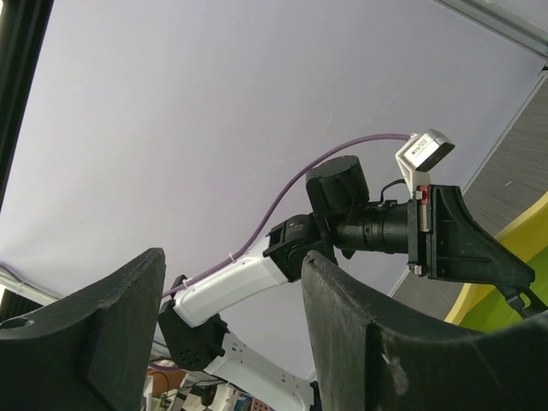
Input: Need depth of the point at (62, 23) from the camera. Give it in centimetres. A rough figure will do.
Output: 74 centimetres
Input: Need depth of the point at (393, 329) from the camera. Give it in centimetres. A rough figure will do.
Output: 7 centimetres
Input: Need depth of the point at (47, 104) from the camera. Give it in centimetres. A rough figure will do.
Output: 79 centimetres
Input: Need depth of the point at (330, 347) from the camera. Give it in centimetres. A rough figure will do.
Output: 10 centimetres
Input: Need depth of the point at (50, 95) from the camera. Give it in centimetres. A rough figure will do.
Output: 78 centimetres
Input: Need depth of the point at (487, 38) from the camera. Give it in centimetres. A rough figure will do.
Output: 77 centimetres
